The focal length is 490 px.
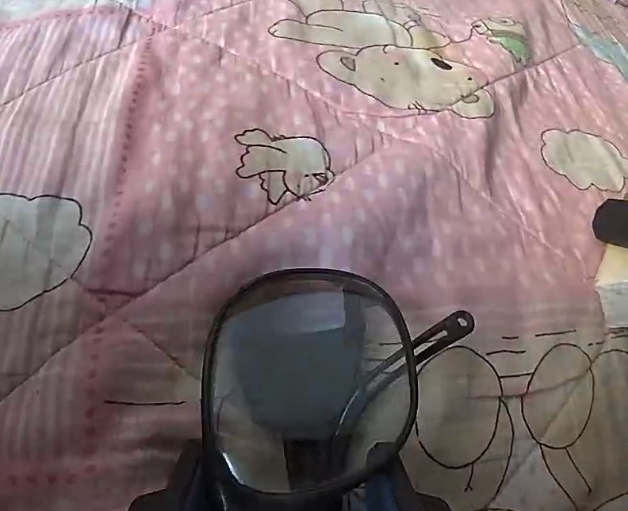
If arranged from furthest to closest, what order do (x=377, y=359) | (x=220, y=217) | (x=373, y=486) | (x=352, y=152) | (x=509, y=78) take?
(x=509, y=78) → (x=352, y=152) → (x=220, y=217) → (x=377, y=359) → (x=373, y=486)

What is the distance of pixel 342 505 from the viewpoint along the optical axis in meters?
0.112

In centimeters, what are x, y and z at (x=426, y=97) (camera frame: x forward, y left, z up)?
(21.3, -5.2, 7.4)

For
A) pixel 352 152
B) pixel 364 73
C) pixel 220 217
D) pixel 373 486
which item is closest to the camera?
pixel 373 486

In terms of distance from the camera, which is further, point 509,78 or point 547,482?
point 509,78

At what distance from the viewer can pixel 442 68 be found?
0.762ft

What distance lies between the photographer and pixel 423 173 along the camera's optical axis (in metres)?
0.184

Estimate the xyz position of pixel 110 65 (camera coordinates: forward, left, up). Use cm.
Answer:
(19.0, 8.7, 8.6)

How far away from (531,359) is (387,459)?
0.076m

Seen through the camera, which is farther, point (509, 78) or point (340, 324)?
point (509, 78)

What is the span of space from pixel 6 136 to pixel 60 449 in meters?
0.125

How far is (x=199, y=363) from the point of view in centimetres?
13.0

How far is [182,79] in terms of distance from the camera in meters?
0.191

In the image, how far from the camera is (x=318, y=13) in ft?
0.783

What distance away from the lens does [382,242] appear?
16.3 centimetres

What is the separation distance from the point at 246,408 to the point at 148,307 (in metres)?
0.046

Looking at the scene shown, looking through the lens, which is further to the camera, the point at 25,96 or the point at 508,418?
the point at 25,96

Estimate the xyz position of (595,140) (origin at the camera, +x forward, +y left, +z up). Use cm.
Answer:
(23.3, -15.5, 6.8)

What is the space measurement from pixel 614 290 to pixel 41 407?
0.668 feet

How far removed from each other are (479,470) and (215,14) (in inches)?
9.08

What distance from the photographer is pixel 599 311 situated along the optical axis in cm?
16.9

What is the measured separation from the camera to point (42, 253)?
0.452ft

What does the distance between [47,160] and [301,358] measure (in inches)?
4.68
